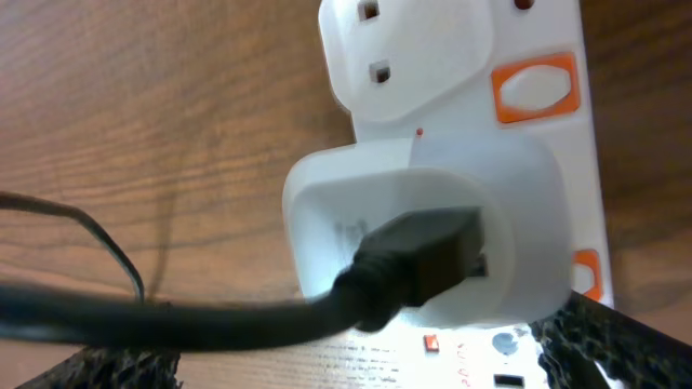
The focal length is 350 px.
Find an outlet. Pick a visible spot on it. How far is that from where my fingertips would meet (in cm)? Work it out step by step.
Where the fingertips would meet: at (342, 321), depth ≈ 9.5 cm
Outlet: at (409, 47), depth ≈ 10.0 cm
Forward = object depth - fingertip depth = 10.0 - 9.5 = 0.5 cm
Right of the fingertips ≈ 1.9 cm
Down from the fingertips ≈ -7.7 cm
Straight-line distance = √(forward² + right² + down²) = √(0.5² + 1.9² + (-7.7)²) = 7.9 cm
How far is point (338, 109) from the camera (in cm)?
14.4
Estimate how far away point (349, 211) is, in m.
0.083
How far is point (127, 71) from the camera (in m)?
0.190
